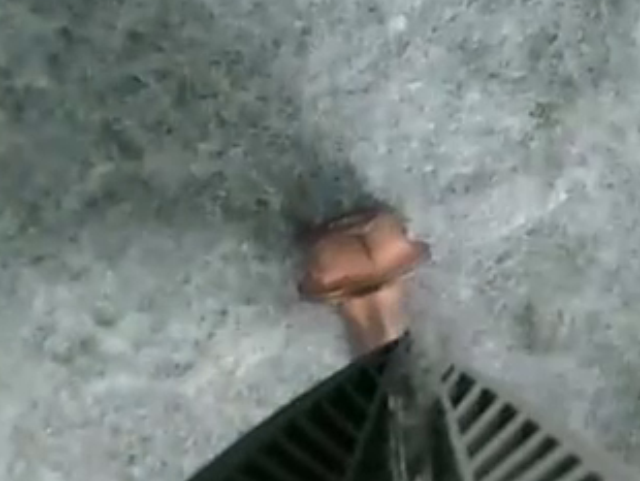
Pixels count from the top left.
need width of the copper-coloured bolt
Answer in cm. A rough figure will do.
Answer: 2 cm
